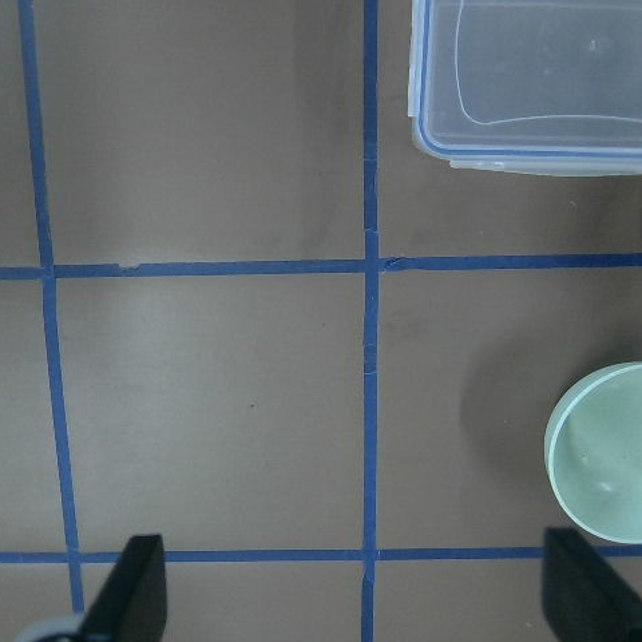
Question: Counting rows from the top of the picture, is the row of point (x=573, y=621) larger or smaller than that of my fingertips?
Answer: Larger.

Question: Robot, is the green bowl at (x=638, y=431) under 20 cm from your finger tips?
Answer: No.

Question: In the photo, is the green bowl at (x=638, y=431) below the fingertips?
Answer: No.

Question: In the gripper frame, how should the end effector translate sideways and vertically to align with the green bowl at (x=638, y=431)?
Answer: Right by 24.9 cm / down by 5.9 cm.

